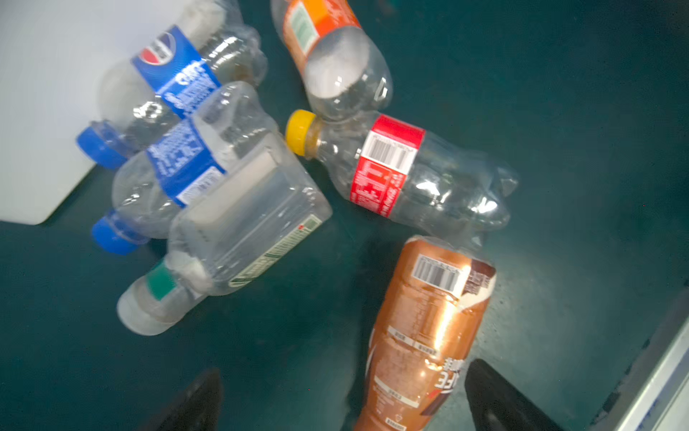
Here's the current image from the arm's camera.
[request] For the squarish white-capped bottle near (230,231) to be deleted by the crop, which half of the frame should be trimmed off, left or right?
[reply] left
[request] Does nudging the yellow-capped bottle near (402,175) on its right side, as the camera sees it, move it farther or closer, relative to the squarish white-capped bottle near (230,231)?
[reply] closer
